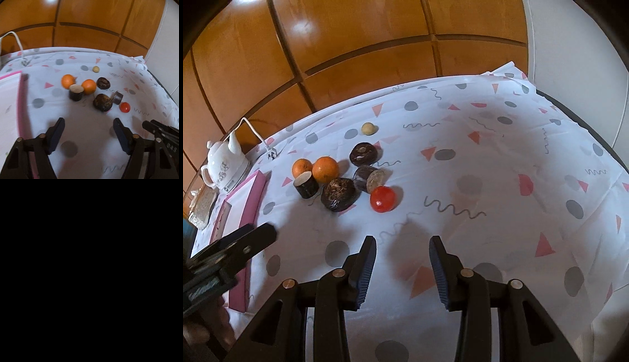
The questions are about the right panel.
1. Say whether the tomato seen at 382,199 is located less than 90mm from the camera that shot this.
nope
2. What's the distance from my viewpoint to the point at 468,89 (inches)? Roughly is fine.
The camera is 13in from the point at 468,89.
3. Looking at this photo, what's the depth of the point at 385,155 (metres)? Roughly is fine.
About 0.26m from the camera.
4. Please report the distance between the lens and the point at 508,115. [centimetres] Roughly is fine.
Close to 27cm.
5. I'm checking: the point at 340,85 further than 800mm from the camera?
nope
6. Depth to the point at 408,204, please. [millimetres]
That's 192mm.
